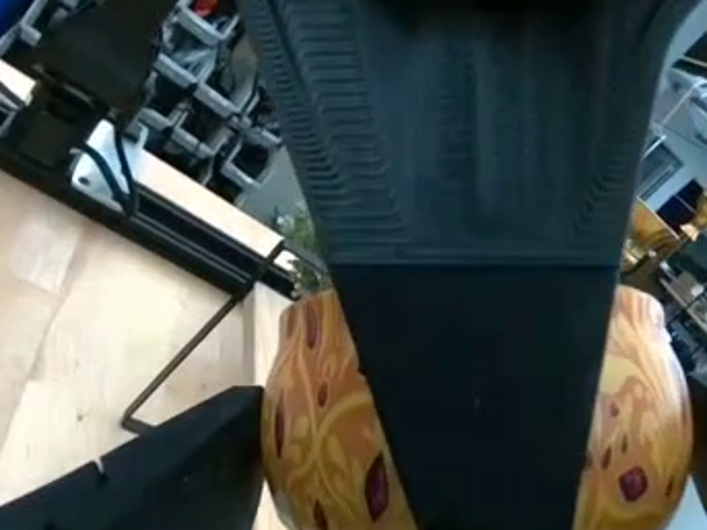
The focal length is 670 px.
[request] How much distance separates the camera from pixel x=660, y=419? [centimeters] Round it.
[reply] 8
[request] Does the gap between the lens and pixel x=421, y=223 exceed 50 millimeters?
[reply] yep
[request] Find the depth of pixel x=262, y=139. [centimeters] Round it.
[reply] 242
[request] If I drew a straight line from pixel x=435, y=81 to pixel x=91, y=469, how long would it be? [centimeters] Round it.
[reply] 5
